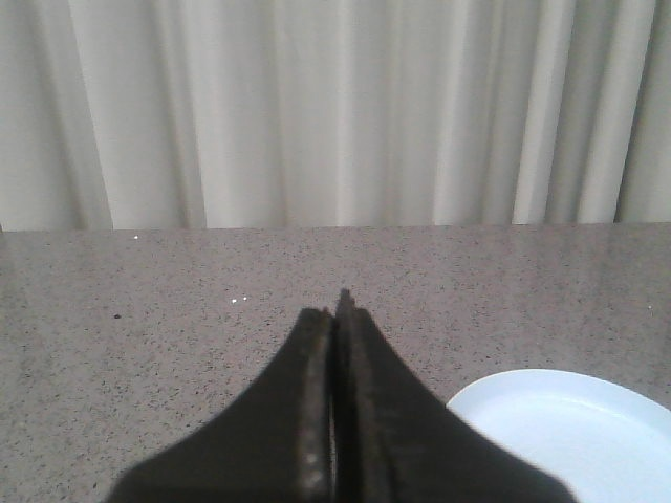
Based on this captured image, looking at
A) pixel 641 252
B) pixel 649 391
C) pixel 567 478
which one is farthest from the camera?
pixel 641 252

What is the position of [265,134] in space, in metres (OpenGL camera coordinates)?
(-0.093, 0.123, -0.673)

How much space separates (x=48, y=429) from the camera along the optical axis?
38.3cm

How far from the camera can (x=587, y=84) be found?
64.5 cm

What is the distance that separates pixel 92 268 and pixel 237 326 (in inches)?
8.94

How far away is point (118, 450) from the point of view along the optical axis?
1.193 ft

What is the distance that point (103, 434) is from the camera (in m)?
0.377

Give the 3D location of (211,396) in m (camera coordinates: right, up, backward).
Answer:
(-0.099, -0.133, -0.409)

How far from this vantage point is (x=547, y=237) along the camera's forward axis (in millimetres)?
655

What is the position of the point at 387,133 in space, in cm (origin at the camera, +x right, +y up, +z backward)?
(6.7, 12.4, -67.1)

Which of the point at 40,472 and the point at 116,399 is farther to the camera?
the point at 116,399

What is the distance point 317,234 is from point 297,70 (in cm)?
20.9

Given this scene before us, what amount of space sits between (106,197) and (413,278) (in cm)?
42.8

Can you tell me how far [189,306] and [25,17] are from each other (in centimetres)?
41.3

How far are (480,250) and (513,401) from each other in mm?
258

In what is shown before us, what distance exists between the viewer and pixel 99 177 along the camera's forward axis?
0.690 metres

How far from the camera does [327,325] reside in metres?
0.109

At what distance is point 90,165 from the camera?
690 millimetres

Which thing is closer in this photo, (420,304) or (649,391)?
(649,391)

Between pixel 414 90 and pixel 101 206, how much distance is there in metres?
0.452

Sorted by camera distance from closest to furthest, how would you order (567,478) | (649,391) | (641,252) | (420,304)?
(567,478) < (649,391) < (420,304) < (641,252)

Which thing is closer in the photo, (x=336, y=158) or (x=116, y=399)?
(x=116, y=399)

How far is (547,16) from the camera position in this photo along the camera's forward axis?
59.7 cm
